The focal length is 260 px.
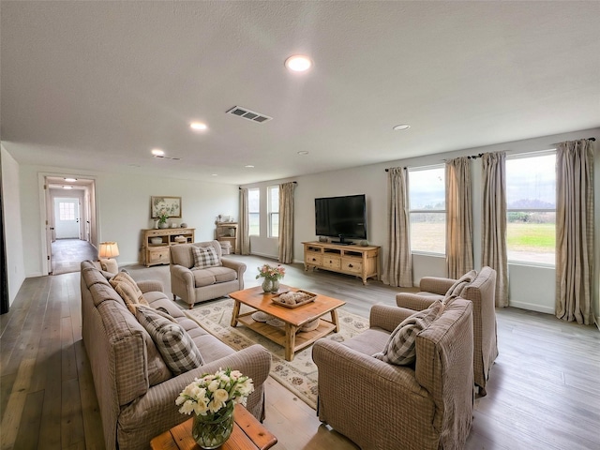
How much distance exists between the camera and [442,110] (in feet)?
8.34

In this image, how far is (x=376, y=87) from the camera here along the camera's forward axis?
207 cm

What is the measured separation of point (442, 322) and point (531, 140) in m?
3.76

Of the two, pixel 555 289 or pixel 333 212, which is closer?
pixel 555 289

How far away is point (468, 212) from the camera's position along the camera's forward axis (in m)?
4.07

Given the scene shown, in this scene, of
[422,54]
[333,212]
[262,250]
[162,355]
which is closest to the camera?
[162,355]

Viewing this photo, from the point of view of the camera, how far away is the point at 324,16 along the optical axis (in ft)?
4.30

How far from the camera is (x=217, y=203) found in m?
8.42

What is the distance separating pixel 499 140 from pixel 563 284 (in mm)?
2079

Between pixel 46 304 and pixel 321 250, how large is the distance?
4.78 m

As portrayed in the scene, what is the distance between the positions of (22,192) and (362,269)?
715 centimetres

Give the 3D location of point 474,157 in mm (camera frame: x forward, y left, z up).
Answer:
(4035, -2756, 1057)

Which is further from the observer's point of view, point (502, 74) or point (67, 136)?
point (67, 136)

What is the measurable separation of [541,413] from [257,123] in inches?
135

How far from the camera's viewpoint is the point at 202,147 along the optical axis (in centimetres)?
390

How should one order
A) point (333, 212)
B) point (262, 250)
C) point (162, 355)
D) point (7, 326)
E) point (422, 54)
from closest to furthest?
point (162, 355) → point (422, 54) → point (7, 326) → point (333, 212) → point (262, 250)

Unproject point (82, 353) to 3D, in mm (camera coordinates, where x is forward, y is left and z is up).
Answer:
(2549, 2171, -1284)

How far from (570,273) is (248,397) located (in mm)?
4165

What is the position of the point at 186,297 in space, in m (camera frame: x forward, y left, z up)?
(3.74, 1.66, -1.06)

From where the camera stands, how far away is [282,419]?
1.75 metres

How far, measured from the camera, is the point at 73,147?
151 inches

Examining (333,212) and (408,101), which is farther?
(333,212)

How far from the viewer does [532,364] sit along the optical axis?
7.71 ft
